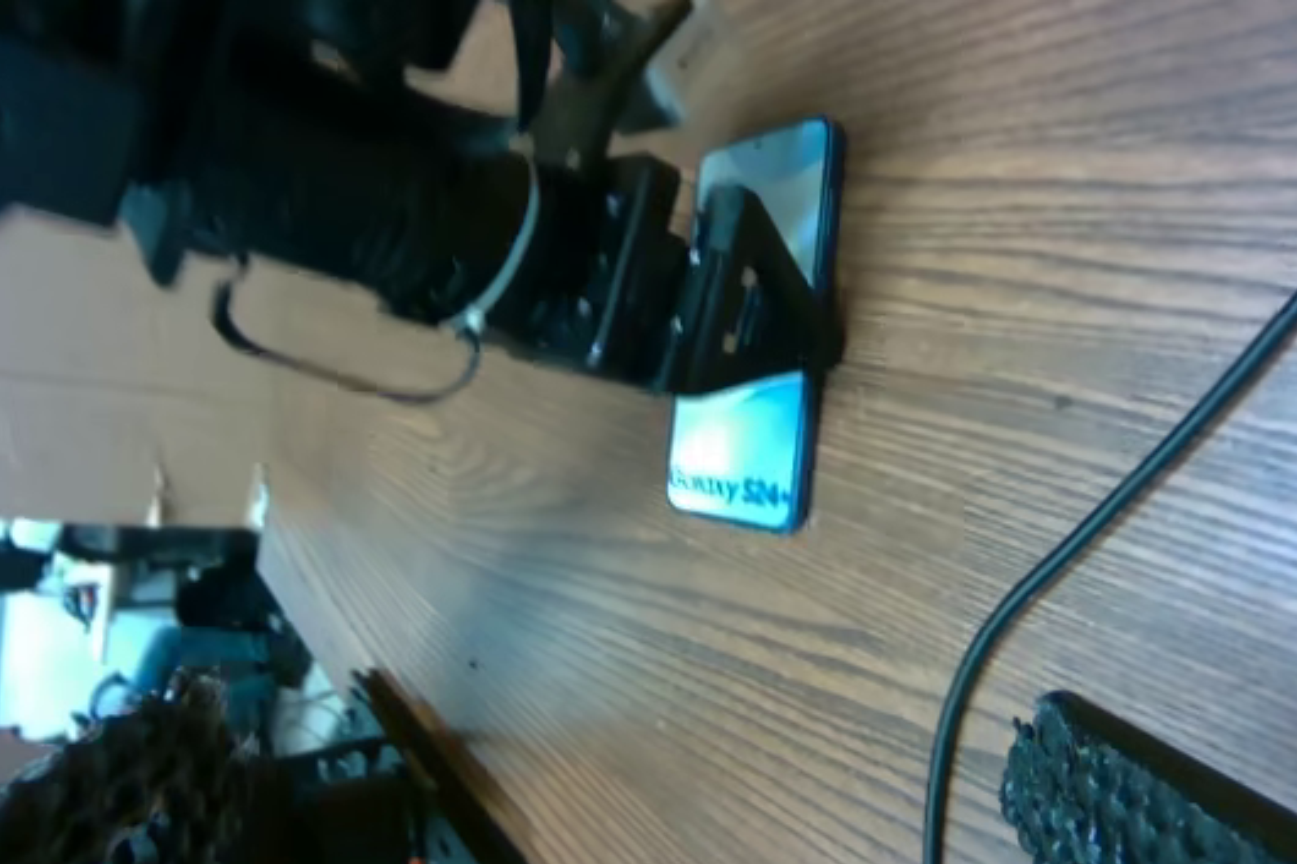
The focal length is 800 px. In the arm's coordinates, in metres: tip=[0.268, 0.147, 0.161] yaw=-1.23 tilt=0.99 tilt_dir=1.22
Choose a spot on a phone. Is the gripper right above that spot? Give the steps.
Phone: pixel (740, 449)
Where the gripper would land: (1156, 632)
Gap right in the image ≈ -0.141 m
Gap up in the image ≈ 0.060 m
Image right, in the arm's axes = (cos(yaw), sin(yaw)) = (cos(-1.23), sin(-1.23)) = (0.334, -0.942)
Image up, in the arm's axes = (-sin(yaw), cos(yaw)) = (0.942, 0.334)
Move = gap right × image right + gap up × image up = -0.141 × (0.334, -0.942) + 0.060 × (0.942, 0.334) = (0.009, 0.153) m
Goal = tip + move = (0.268, 0.147) + (0.009, 0.153) = (0.277, 0.300) m
Distance to move = √(0.009² + 0.153²) = 0.153 m
Lined up (within 0.02 m)? 0.153 ≥ 0.02, so no
